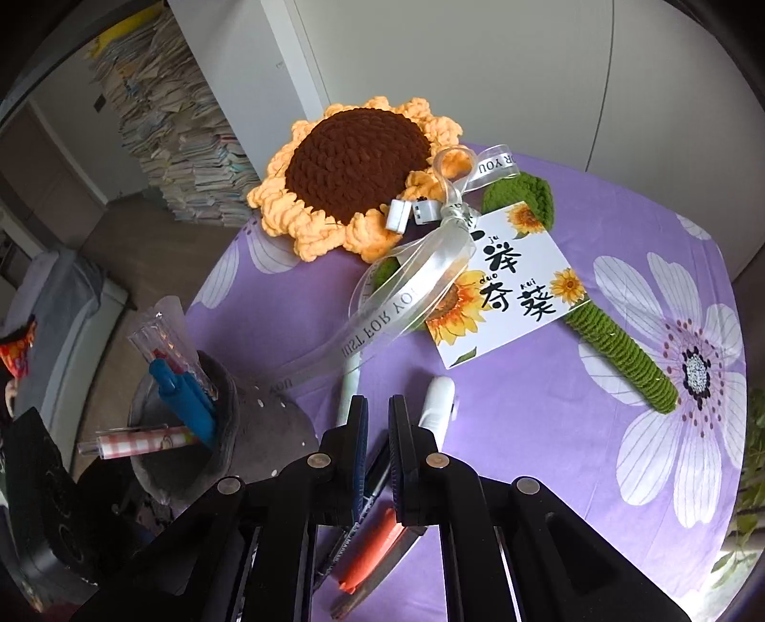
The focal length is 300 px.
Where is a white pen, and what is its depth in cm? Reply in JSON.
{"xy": [438, 402], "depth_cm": 15.6}
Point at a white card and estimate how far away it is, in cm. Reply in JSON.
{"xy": [502, 283], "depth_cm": 17.6}
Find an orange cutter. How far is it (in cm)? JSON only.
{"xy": [370, 549], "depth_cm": 13.4}
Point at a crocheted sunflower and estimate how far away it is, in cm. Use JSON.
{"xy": [354, 167], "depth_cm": 20.0}
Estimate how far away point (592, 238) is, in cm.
20.9
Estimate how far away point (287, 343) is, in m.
0.22
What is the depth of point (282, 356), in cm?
21.4
